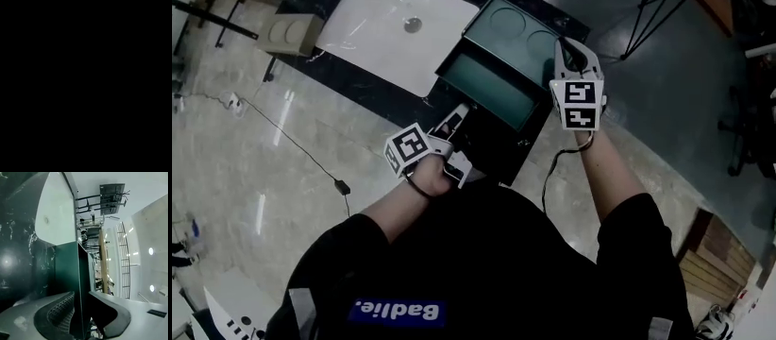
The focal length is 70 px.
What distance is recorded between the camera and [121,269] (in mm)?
5393

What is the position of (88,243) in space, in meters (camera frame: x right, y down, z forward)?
(0.212, -0.517, 2.858)

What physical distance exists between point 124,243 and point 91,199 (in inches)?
208.52

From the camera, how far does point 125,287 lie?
5258 mm

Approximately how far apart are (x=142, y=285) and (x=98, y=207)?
702.5 centimetres

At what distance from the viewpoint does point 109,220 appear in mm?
2940

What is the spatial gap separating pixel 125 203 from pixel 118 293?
6.222 metres

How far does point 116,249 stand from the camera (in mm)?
5503

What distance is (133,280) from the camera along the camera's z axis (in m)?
5.298

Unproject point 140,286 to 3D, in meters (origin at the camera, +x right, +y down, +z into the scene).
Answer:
(5.278, 2.780, 5.057)

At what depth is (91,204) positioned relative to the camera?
6.202 feet

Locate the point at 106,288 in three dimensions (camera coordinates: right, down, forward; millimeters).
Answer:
(257, 373, 720)

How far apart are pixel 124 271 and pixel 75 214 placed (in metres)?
6.405

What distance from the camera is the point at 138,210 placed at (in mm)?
2219

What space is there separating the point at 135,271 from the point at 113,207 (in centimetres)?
592.6

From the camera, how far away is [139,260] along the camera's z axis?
5438mm

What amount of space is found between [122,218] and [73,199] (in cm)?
345.1

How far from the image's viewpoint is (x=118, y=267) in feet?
17.650
